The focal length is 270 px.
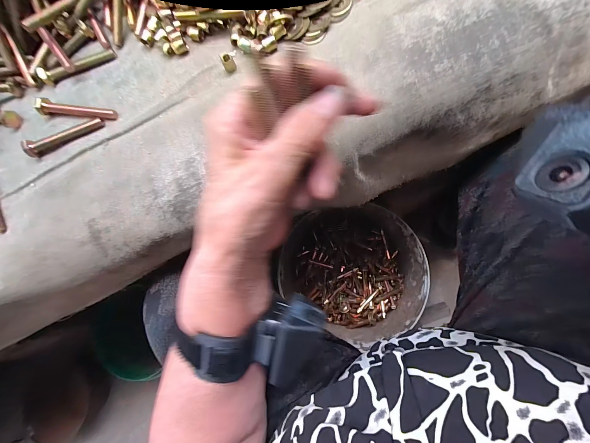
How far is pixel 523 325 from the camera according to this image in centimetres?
25.2

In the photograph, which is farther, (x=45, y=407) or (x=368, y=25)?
(x=45, y=407)

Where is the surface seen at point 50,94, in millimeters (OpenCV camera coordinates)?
(-216, -113, 240)

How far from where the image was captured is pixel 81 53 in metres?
0.239

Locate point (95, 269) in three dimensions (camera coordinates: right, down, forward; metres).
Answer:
(-0.168, 0.040, 0.227)

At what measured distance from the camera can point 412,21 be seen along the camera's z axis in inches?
8.11

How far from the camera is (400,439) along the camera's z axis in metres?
0.182

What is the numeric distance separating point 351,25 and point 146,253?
247mm

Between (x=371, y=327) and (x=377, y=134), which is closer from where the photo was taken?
(x=377, y=134)

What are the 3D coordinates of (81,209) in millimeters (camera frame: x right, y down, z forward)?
(-169, -10, 214)

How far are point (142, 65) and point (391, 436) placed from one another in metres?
0.348

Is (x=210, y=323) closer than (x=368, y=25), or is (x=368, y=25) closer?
(x=210, y=323)

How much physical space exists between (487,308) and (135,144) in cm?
37.5

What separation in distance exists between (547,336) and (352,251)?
326 mm

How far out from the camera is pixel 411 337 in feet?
0.950

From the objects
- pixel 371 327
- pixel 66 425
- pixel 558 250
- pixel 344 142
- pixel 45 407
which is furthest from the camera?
pixel 45 407

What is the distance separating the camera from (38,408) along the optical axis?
665 mm

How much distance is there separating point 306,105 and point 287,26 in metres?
0.136

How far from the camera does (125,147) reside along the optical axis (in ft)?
0.724

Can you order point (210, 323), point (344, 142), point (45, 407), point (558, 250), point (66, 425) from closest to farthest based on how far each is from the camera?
1. point (210, 323)
2. point (344, 142)
3. point (558, 250)
4. point (66, 425)
5. point (45, 407)

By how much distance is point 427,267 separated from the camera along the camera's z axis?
0.446 meters

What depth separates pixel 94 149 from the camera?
0.222 m

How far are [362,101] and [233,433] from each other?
0.787ft
